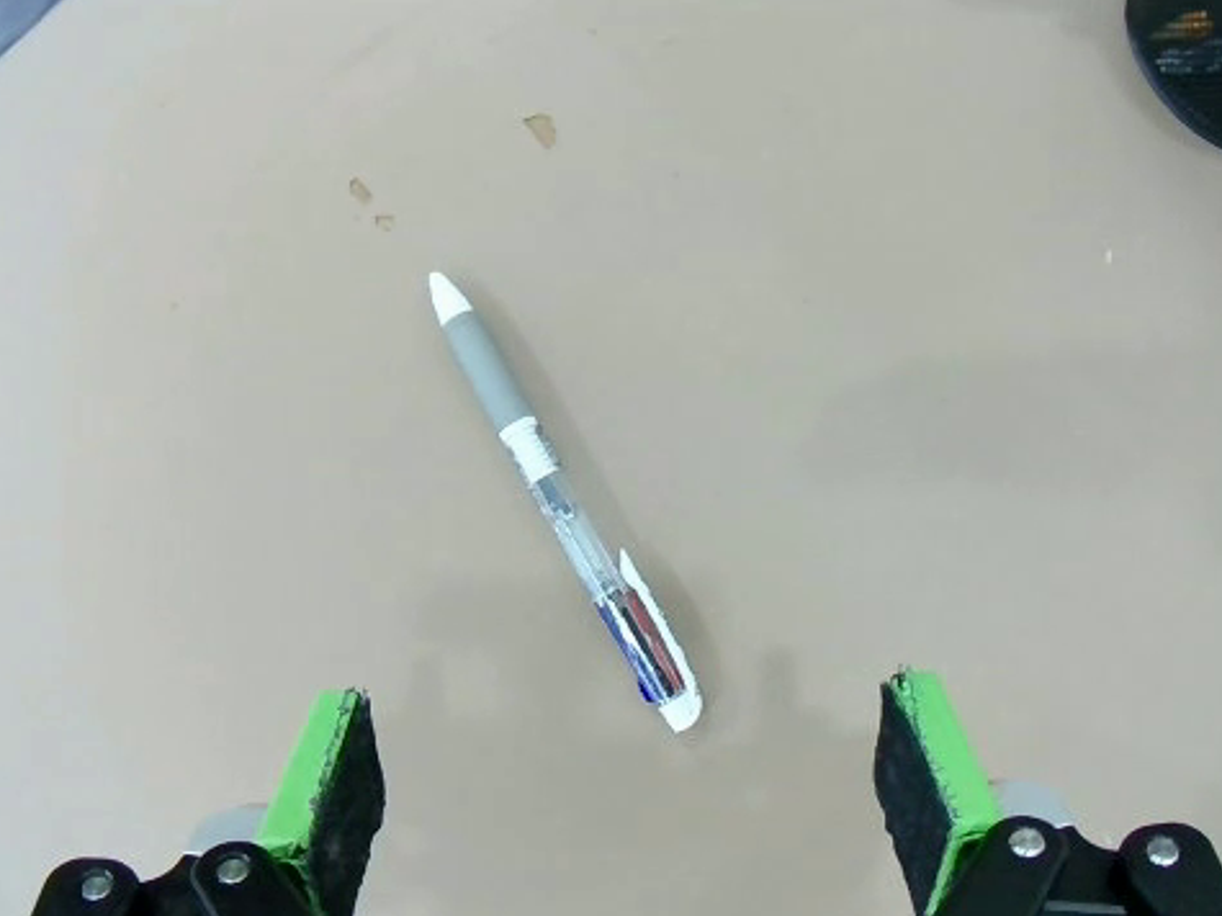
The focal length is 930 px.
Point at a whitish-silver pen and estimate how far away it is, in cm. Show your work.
Position in the image: (559, 518)
Edges: (441, 274), (691, 723)
Apparent size = √((691 - 441)² + (723 - 274)²) = 514 px
Real size ≈ 13.8 cm
Distance = focal length · real size / apparent size = 930 · 13.8 / 514 = 25.0 cm
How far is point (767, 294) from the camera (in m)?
0.247
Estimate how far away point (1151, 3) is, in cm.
22.1
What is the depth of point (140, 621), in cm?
26.3
